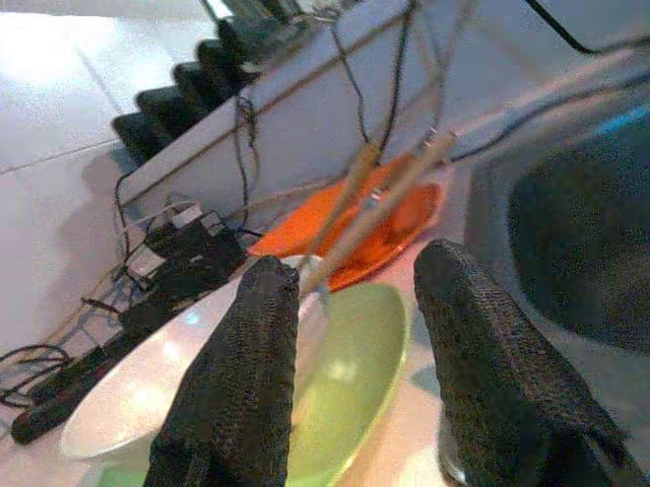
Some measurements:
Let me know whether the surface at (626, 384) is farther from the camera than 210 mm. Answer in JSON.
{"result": false}
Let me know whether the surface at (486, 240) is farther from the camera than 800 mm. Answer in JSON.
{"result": false}
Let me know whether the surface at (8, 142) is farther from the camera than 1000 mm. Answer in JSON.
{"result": false}
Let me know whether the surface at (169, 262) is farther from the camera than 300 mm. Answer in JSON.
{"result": true}
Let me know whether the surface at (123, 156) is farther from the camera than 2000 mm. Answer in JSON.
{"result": false}
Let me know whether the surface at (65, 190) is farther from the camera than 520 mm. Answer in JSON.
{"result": true}
